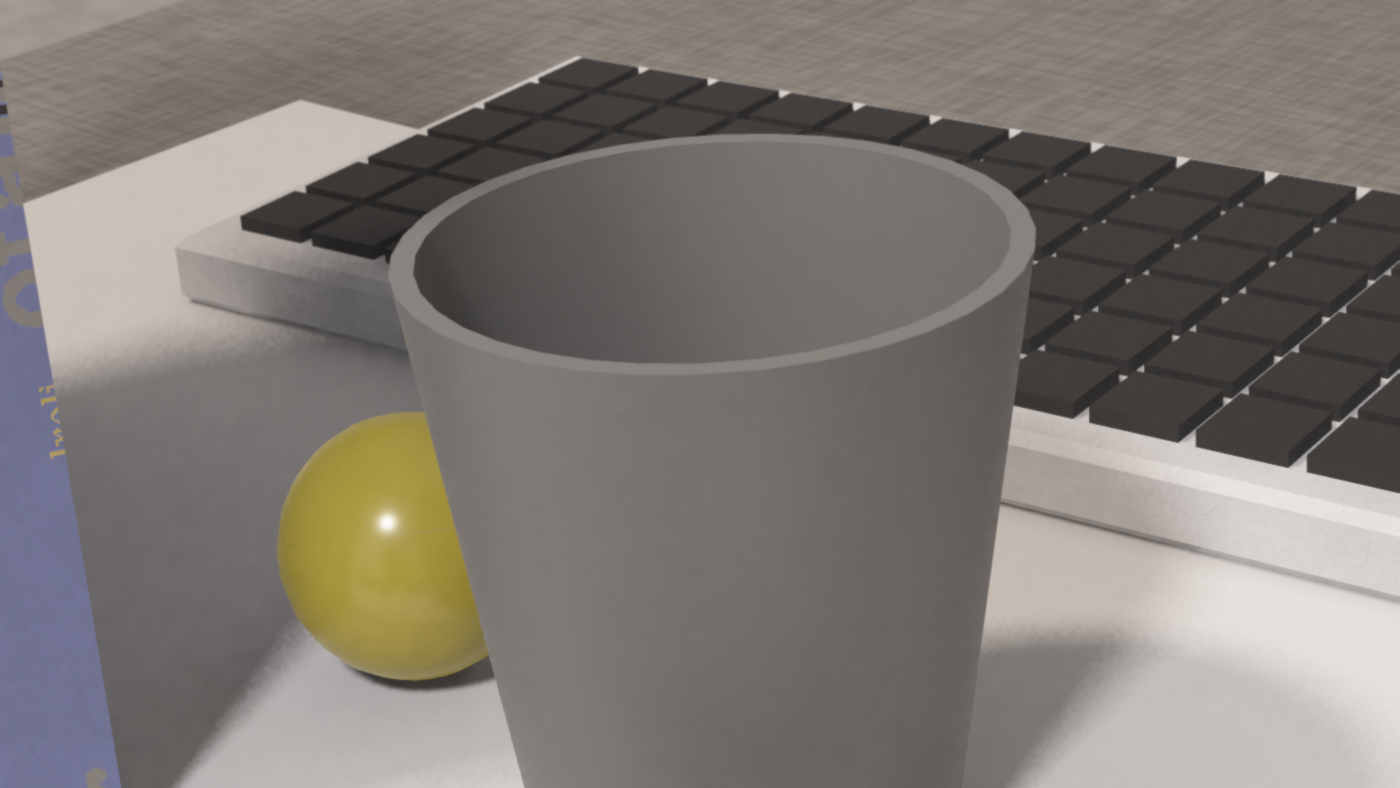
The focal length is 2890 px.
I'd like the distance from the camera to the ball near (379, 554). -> 41.0 centimetres
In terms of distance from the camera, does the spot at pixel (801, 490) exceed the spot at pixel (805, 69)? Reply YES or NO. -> NO
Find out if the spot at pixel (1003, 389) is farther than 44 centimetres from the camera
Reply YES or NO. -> NO
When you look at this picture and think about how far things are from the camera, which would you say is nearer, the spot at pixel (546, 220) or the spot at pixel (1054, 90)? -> the spot at pixel (546, 220)
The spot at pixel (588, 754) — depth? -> 35.4 centimetres
